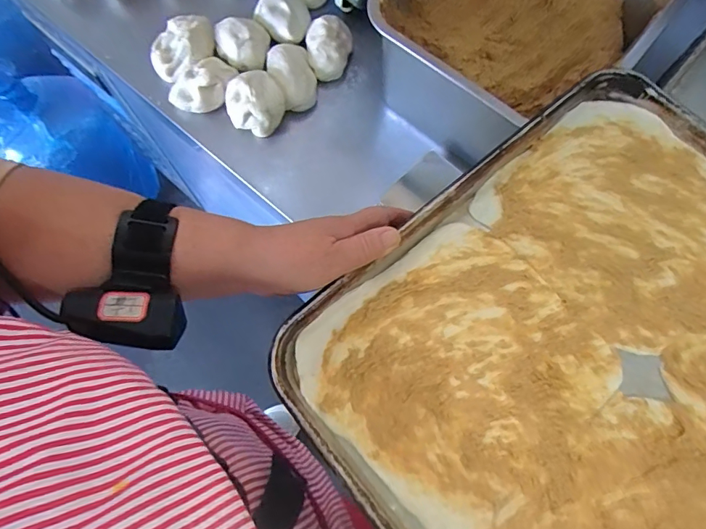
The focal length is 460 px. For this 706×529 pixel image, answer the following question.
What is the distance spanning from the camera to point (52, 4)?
0.68 m

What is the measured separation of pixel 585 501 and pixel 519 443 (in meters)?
0.06

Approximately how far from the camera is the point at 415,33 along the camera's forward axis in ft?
1.86

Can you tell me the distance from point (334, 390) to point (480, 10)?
520 millimetres

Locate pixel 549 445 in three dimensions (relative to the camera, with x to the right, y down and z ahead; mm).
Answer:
(136, 125, 318)

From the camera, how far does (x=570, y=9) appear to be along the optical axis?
0.59 meters

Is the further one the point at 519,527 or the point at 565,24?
the point at 565,24

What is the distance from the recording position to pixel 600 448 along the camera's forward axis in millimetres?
320

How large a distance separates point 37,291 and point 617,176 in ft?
1.46

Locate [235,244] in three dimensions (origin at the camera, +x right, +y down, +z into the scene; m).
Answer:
(-0.079, -0.014, 0.311)

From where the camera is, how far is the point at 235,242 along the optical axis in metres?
0.31

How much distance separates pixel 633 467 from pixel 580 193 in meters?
0.21

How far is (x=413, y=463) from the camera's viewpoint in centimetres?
32.0

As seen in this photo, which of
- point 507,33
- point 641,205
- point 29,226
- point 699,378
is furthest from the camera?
point 507,33

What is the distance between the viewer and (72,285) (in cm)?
31.0

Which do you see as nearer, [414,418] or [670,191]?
[414,418]

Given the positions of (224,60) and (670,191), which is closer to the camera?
(670,191)

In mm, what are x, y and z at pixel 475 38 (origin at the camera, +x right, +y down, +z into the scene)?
(155, -286, 560)

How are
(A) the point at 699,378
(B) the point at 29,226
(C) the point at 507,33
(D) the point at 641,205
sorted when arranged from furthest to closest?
(C) the point at 507,33
(D) the point at 641,205
(A) the point at 699,378
(B) the point at 29,226

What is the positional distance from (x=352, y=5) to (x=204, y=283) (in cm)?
50.9

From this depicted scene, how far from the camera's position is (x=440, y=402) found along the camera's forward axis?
32.9 centimetres

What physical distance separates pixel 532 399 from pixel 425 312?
0.10 meters

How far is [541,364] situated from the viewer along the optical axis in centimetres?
33.6
